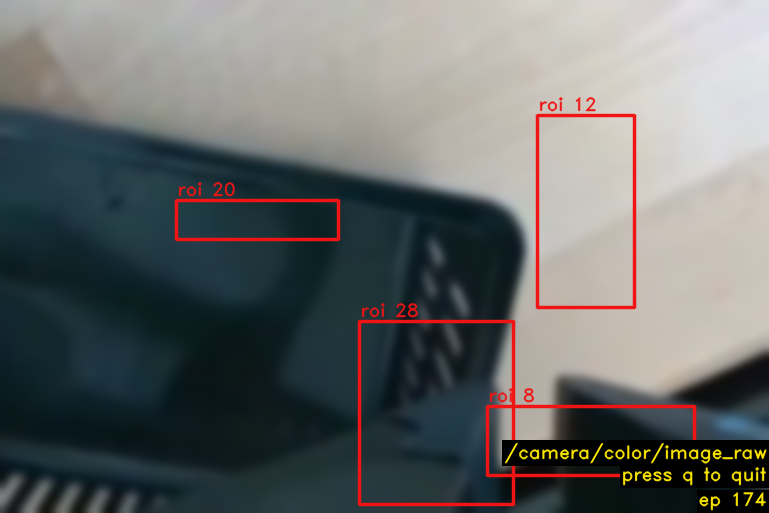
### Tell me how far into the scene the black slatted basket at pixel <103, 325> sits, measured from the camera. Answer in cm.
18.4 cm.

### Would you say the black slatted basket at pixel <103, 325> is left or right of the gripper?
Left.

